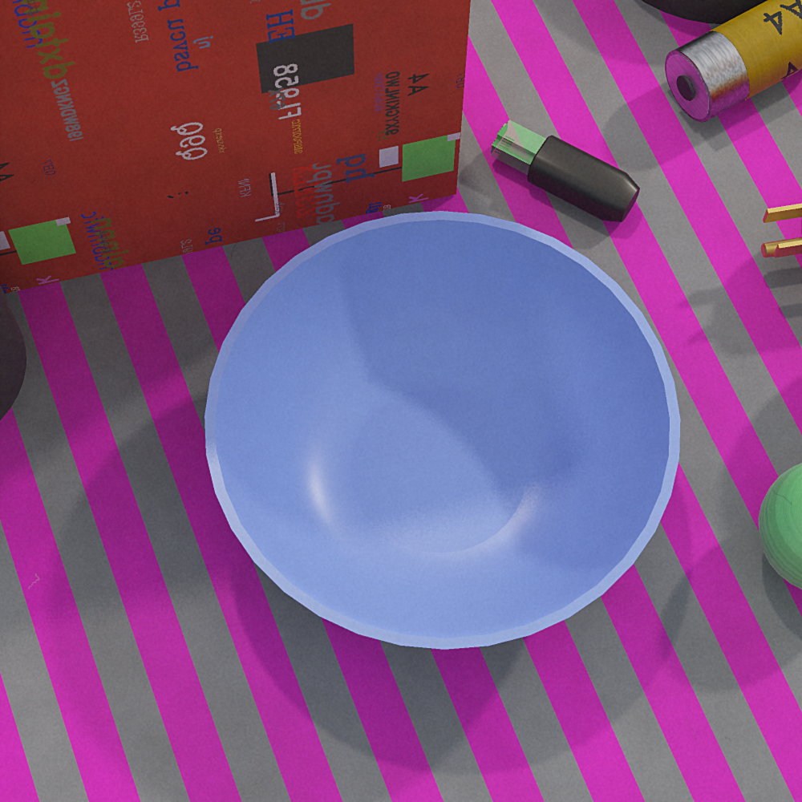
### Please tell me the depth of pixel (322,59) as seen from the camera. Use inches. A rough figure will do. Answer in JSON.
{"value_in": 19}

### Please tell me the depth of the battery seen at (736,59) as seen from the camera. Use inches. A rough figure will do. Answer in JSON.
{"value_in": 22}

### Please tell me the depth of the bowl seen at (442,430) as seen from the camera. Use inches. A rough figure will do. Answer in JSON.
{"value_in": 20}

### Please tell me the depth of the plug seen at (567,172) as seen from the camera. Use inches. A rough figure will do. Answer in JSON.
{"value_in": 22}

